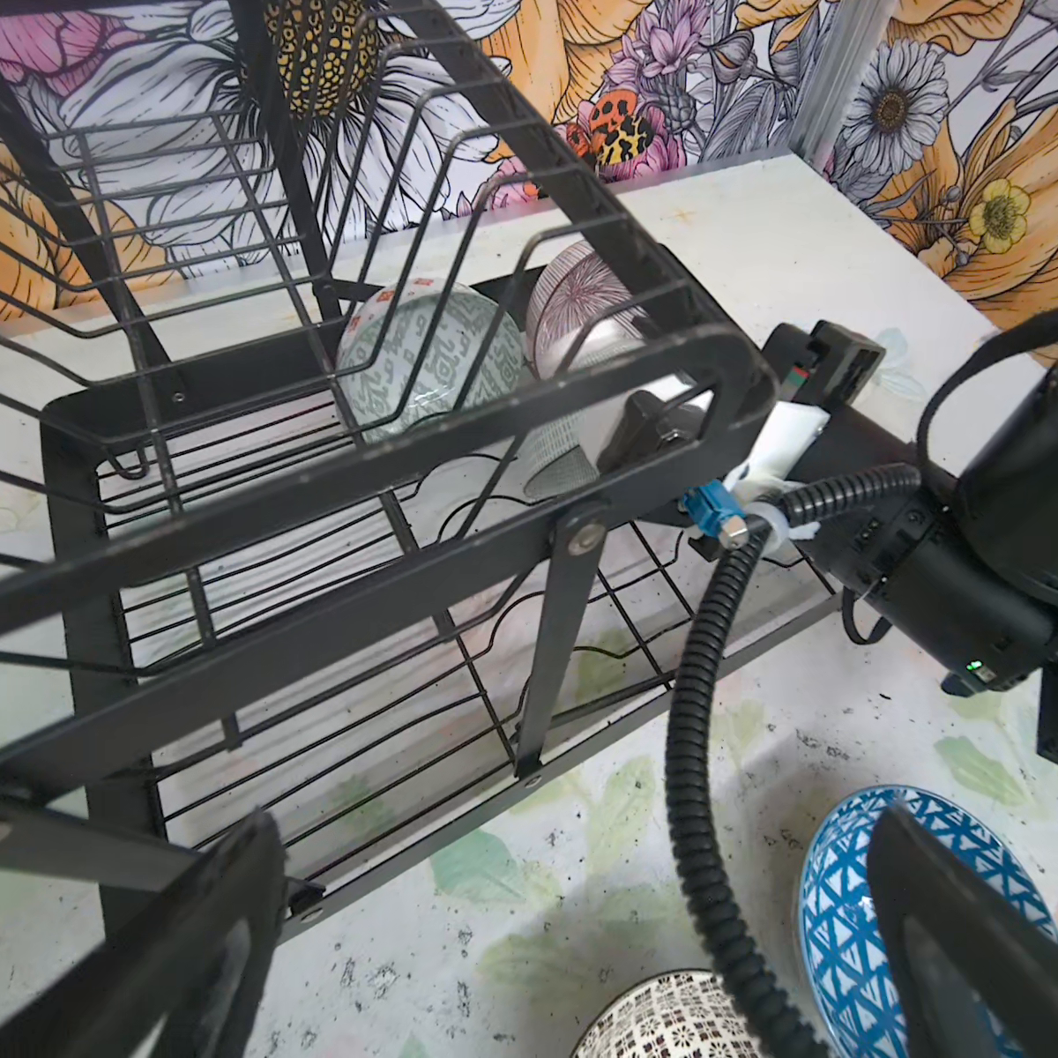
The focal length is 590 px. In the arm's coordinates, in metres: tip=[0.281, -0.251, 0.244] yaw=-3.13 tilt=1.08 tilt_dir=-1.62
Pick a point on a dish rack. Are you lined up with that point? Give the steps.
Dish rack: at (309, 626)
Going straight down, the gripper lands at: (517, 924)
Offset right in the picture ≈ -0.044 m
Offset up in the picture ≈ 0.028 m
Picture right, in the arm's axes = (cos(yaw), sin(yaw)) = (cos(-3.13), sin(-3.13)) = (-1.000, -0.012)
Picture up, in the arm's axes = (-sin(yaw), cos(yaw)) = (0.012, -1.000)
Move = offset right · picture right + offset up · picture up = -0.044 · (-1.000, -0.012) + 0.028 · (0.012, -1.000) = (0.044, -0.027) m
New position = tip + move = (0.281, -0.251) + (0.044, -0.027) = (0.325, -0.278) m
Length of the move = √(0.044² + (-0.027)²) = 0.052 m
Lined up (within 0.02 m)? 0.052 ≥ 0.02, so no
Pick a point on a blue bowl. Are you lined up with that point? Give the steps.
Blue bowl: at (843, 953)
Going straight down, the gripper lands at: (517, 924)
Offset right in the picture ≈ 0.135 m
Offset up in the picture ≈ -0.013 m
Picture right, in the arm's axes = (cos(yaw), sin(yaw)) = (cos(-3.13), sin(-3.13)) = (-1.000, -0.012)
Picture up, in the arm's axes = (-sin(yaw), cos(yaw)) = (0.012, -1.000)
Move = offset right · picture right + offset up · picture up = 0.135 · (-1.000, -0.012) + (-0.013) · (0.012, -1.000) = (-0.135, 0.011) m
New position = tip + move = (0.281, -0.251) + (-0.135, 0.011) = (0.146, -0.240) m
Length of the move = √((-0.135)² + 0.011²) = 0.135 m
Lined up (within 0.02 m)? 0.135 ≥ 0.02, so no
